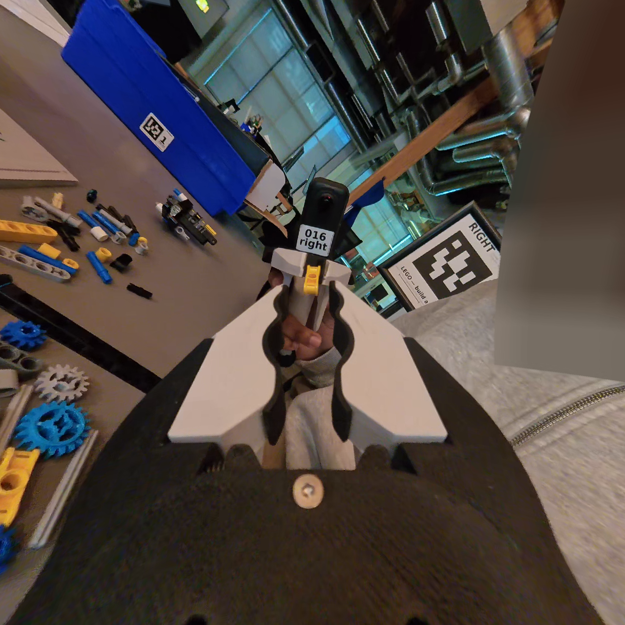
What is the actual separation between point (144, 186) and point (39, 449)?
31.3 centimetres

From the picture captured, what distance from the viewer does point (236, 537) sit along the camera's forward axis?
0.145ft

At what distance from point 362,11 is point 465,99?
2.30 m

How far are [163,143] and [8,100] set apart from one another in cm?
21.0

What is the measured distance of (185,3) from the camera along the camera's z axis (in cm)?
419.7

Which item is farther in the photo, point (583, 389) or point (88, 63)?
point (88, 63)

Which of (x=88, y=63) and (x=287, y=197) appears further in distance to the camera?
(x=287, y=197)

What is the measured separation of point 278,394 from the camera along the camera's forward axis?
0.07 meters

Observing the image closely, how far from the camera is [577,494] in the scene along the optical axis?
0.486 feet

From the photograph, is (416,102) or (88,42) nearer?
(88,42)

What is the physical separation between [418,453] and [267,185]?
0.51 metres

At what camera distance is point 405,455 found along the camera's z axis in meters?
0.06

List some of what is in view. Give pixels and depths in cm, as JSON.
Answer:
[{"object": "grey table", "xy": [202, 297], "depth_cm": 26.3}, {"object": "blue bin", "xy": [152, 111], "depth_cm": 37.9}, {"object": "small yellow lego connector", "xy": [311, 279], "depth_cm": 15.1}, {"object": "small black sub-assembly", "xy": [186, 218], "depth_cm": 30.8}]

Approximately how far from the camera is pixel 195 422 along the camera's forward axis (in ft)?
0.22

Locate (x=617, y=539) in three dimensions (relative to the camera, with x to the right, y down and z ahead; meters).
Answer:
(0.150, 0.112, 0.129)

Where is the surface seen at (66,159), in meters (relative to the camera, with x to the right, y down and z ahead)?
(-0.208, -0.129, 0.222)

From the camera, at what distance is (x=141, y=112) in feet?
1.24

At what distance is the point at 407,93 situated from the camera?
3.50 metres
